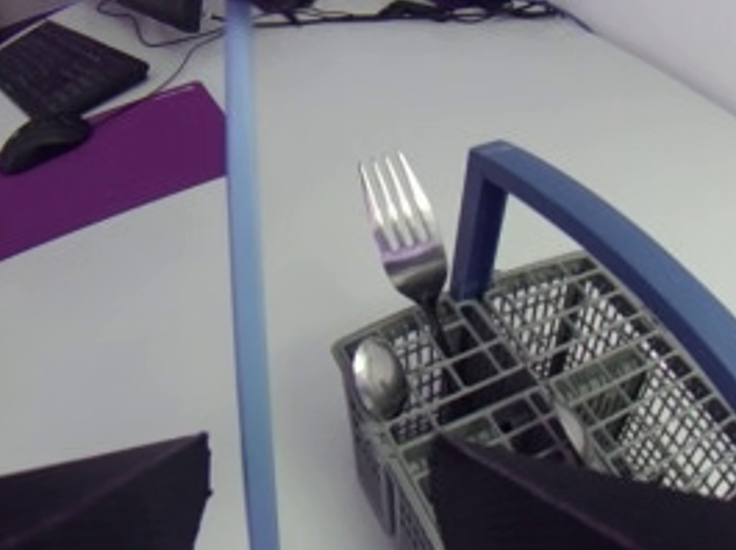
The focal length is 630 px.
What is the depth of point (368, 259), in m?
0.508
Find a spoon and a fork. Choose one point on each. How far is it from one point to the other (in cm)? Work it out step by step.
Spoon: pixel (381, 384), depth ~ 25.2 cm
Fork: pixel (404, 231), depth ~ 26.6 cm
Offset in the image plane ~ 6.4 cm
Depth offset = 26.6 - 25.2 = 1.4 cm
Total distance = sqrt(offset in the image plane**2 + depth offset**2) = sqrt(6.4**2 + 1.4**2) = 6.6 cm
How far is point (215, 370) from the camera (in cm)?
44.0
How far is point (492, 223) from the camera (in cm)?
25.3
